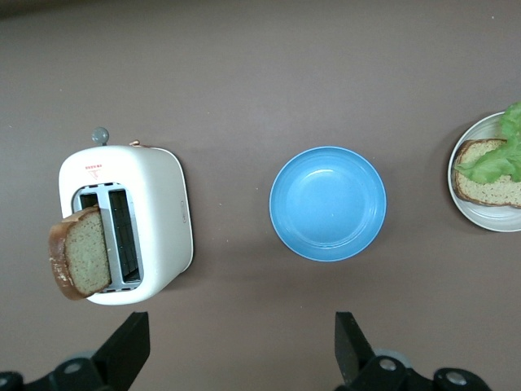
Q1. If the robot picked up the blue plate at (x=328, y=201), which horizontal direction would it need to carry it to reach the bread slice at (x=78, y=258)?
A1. Left

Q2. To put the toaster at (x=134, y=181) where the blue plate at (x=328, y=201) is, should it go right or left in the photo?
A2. Right

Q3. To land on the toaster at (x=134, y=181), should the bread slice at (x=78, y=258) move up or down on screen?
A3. Up

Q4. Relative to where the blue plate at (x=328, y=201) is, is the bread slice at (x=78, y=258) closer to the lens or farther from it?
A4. Closer

